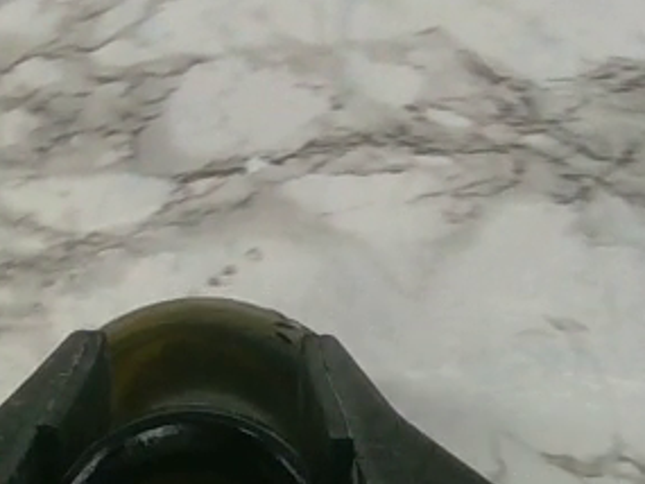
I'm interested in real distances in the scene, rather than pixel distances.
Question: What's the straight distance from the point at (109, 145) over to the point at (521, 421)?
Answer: 20 cm

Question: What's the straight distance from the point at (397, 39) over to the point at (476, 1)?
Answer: 4 cm

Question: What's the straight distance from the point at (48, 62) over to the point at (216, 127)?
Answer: 8 cm

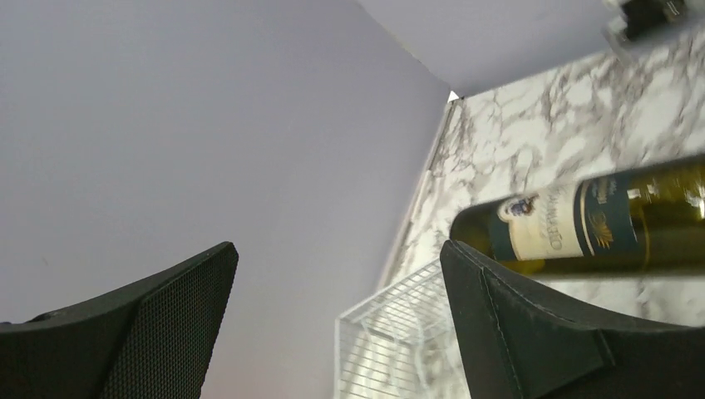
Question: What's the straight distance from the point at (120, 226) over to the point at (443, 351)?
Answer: 49 cm

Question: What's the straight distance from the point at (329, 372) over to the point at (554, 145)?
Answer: 53 cm

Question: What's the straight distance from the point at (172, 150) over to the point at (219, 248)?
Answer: 46 cm

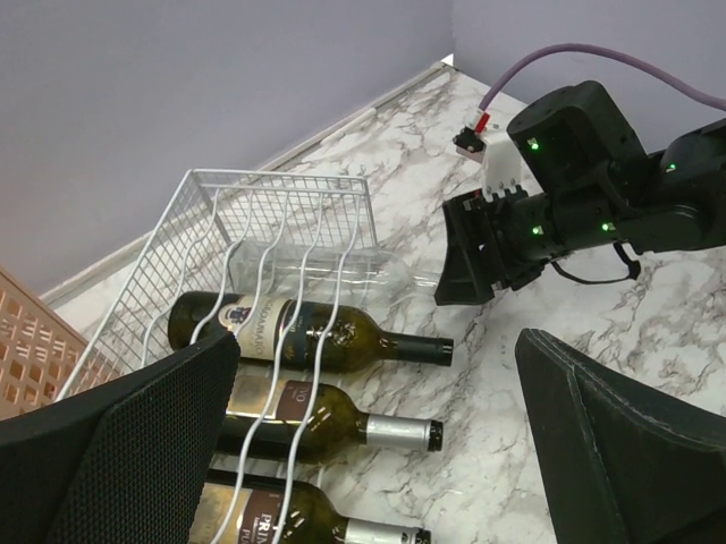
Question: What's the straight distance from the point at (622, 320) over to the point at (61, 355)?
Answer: 58 cm

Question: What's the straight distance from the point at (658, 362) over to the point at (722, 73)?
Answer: 38 cm

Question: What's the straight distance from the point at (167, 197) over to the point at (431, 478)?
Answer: 52 cm

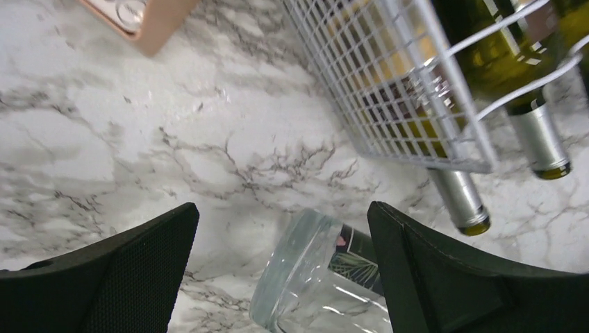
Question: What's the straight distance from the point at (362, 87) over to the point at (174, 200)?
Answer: 17 cm

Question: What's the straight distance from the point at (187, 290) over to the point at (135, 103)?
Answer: 16 cm

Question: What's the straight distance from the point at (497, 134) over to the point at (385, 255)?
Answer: 26 cm

